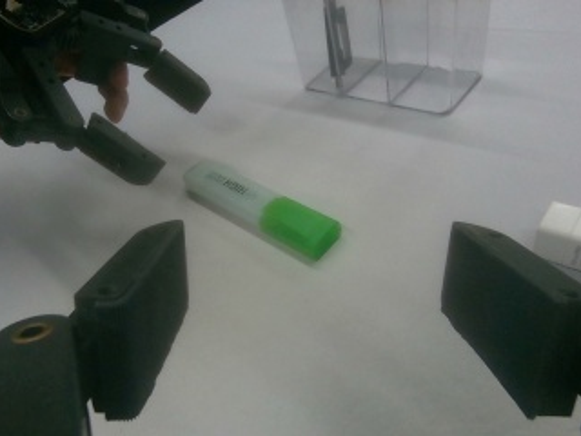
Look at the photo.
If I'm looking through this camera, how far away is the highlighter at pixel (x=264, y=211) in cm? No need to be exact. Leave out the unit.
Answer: 22
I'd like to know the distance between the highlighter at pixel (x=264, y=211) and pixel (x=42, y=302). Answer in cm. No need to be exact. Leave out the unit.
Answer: 15
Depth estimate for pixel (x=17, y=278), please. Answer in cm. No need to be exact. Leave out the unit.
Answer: 25
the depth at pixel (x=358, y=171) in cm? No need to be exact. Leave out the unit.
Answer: 25
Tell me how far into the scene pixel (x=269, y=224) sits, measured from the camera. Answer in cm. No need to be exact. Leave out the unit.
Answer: 22
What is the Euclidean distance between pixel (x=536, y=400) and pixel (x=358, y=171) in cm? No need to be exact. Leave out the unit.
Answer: 19
